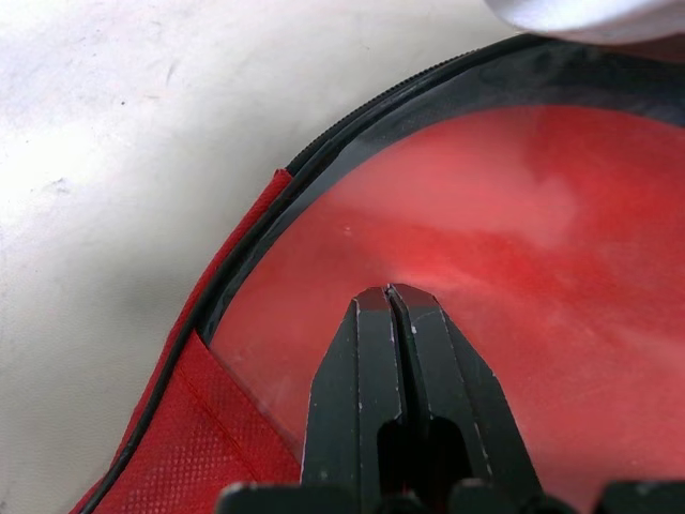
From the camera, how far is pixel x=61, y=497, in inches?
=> Roughly 4.1 in.
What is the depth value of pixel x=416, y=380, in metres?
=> That's 0.067 m.
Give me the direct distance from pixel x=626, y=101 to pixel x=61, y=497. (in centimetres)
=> ~17.8 cm
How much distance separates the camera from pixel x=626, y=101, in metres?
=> About 0.111 m from the camera.
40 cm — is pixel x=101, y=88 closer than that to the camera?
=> yep
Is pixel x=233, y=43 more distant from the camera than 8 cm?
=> yep
